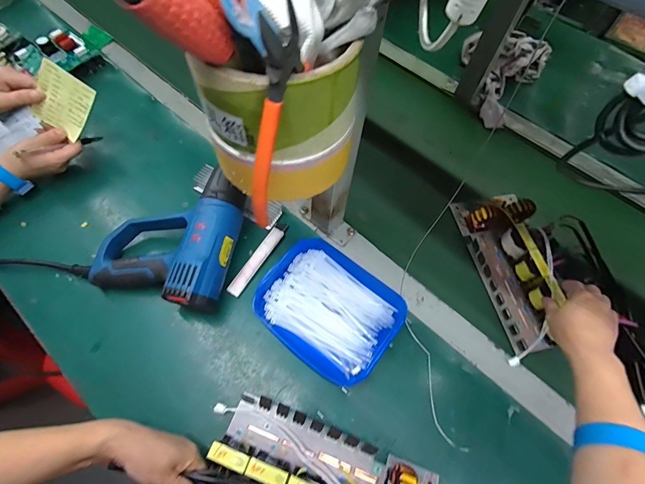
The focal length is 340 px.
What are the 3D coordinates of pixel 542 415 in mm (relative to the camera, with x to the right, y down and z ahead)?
(294, 232, 457)

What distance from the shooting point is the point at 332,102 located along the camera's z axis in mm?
232

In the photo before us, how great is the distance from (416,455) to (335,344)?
0.170m

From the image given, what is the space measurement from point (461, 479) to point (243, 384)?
303 millimetres

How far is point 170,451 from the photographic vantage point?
1.136 feet

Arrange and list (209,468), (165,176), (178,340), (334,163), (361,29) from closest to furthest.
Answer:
(361,29), (334,163), (209,468), (178,340), (165,176)

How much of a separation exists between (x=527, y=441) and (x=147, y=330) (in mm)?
535

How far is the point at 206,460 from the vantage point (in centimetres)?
37.3

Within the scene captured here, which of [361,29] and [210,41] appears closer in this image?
[210,41]

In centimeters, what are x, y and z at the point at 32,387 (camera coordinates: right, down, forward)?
(-87.8, 44.0, 103.5)

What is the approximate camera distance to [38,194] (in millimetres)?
569

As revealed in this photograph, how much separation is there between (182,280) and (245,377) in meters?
0.156

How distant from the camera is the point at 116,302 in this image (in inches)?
19.58

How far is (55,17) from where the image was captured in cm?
81.8

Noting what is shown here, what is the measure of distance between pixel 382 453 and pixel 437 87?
697mm

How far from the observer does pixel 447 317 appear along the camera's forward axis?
1.696 ft

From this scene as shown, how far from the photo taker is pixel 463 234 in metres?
0.589

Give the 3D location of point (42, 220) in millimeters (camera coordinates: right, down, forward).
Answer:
(-461, -36, 561)

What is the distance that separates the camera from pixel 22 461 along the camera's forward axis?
0.293 metres

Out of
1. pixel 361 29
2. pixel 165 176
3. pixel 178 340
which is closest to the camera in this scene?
pixel 361 29

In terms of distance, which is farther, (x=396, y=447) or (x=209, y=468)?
(x=396, y=447)

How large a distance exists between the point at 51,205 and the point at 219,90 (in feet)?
1.717
